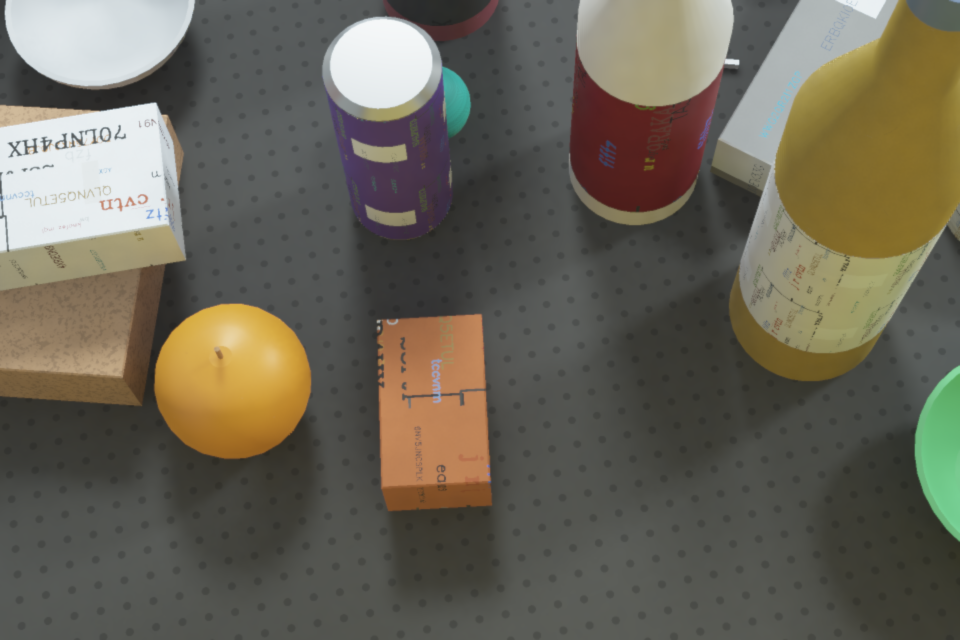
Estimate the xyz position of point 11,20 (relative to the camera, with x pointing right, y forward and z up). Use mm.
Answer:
(-246, 826, 157)

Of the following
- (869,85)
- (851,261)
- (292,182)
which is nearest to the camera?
(869,85)

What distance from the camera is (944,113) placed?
569 mm

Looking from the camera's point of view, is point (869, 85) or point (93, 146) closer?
point (869, 85)

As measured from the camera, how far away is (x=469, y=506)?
29.70 inches

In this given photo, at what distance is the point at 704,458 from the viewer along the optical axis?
76.2 cm

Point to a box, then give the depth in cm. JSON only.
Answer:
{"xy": [433, 413], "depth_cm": 72.9}

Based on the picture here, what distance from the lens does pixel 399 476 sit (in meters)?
0.719

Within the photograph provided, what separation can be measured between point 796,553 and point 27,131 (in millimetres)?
414

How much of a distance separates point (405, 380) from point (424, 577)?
0.309ft

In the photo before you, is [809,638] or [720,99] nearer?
[809,638]

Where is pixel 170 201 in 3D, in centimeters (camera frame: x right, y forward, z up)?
(-14.6, 74.0, 5.6)

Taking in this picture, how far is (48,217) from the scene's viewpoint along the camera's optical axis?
28.51 inches

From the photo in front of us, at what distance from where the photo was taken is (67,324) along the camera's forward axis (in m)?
0.749

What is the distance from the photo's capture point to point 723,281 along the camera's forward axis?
0.795 meters

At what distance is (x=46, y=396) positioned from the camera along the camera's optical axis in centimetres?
77.5

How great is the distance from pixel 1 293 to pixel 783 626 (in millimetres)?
403

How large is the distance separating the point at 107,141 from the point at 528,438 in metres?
0.246
